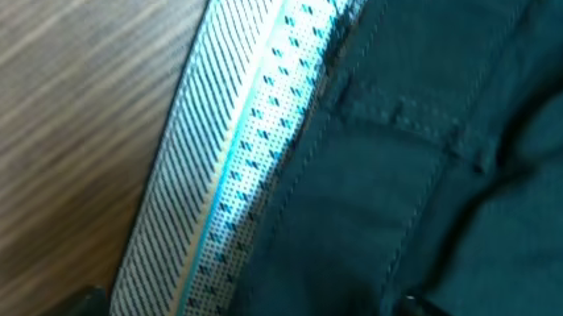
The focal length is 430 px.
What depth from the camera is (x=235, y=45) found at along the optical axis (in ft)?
0.401

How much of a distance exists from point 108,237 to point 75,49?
0.057 meters

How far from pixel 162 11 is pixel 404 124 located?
0.079m

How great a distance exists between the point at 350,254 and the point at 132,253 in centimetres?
6.3

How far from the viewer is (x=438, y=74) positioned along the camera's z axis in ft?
0.427

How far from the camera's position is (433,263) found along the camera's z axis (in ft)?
0.438

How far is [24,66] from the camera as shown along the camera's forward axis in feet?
0.391

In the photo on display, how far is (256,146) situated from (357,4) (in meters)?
0.051

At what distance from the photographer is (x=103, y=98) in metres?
0.124

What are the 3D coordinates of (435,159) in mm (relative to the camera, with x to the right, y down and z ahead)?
(46, 1, 132)

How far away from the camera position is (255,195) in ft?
0.407

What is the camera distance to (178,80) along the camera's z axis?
0.127 meters

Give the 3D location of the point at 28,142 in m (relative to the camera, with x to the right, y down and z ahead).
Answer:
(-0.074, -0.004, 0.120)

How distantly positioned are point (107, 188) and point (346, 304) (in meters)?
0.079

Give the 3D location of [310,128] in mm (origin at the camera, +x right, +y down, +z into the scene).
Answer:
(8, -9, 125)

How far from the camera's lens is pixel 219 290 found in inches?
4.88

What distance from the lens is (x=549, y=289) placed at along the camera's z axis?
0.140 meters

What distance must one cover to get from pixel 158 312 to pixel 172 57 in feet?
0.246
